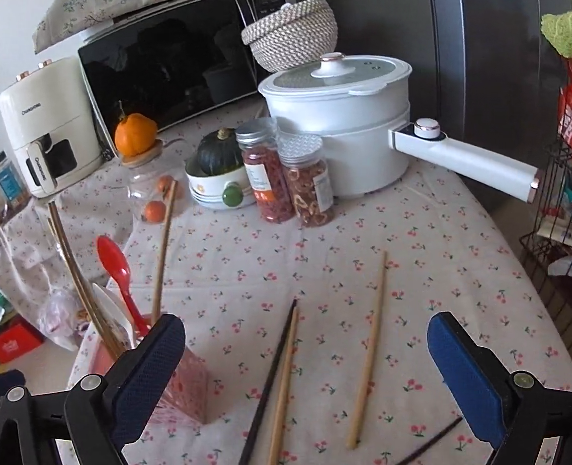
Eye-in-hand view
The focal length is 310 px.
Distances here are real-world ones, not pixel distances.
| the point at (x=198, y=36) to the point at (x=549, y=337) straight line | 72.7 cm |
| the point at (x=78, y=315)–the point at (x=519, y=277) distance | 86.0 cm |
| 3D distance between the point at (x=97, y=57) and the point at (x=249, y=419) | 62.8 cm |
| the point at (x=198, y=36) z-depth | 51.2 cm |
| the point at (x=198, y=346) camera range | 32.7 cm |
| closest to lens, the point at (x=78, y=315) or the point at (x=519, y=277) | the point at (x=519, y=277) |
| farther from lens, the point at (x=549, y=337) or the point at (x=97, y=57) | the point at (x=97, y=57) |
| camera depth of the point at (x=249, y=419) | 24.9 cm |
